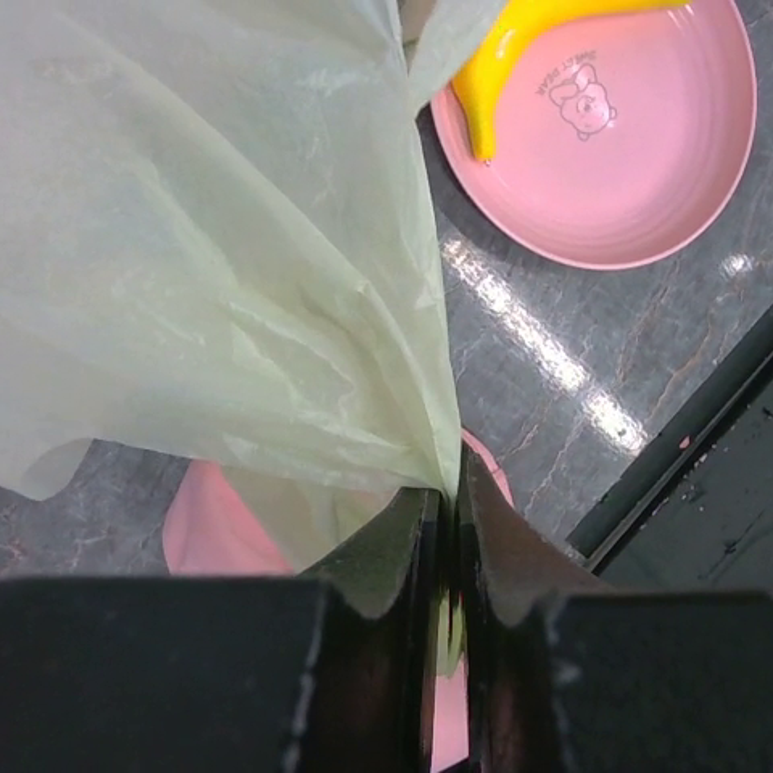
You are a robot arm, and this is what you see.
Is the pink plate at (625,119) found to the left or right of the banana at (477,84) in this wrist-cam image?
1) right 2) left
1) right
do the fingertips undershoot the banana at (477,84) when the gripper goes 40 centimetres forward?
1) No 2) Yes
1) No
